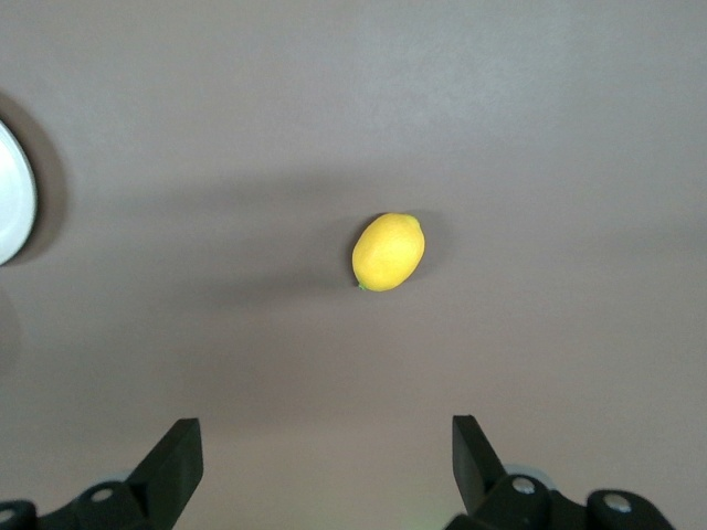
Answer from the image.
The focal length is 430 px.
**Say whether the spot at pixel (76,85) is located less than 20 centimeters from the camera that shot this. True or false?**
false

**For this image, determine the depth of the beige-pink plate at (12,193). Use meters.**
That's 0.426 meters.

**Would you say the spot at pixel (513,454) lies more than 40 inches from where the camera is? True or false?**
false

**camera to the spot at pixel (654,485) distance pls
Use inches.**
Somewhere near 20.3 inches.

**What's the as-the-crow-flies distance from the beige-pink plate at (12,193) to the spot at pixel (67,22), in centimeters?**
It's about 17.5 centimeters.

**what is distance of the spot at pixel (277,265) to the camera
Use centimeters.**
45.2 centimeters.

